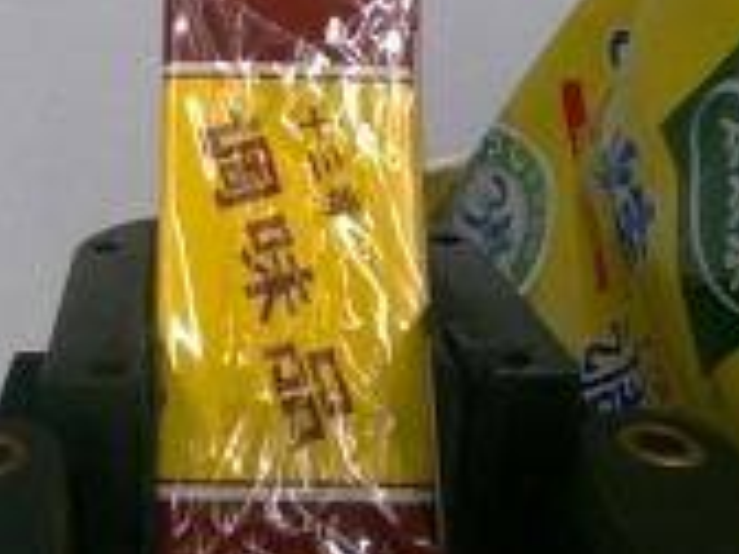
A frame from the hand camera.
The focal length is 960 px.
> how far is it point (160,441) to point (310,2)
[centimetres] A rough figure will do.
4 cm
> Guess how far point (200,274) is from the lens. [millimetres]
87 mm
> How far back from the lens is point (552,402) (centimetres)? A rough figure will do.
8 cm
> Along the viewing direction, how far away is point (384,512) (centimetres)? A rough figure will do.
8 cm
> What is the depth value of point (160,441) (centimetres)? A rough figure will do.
8 cm
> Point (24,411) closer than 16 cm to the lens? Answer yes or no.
yes
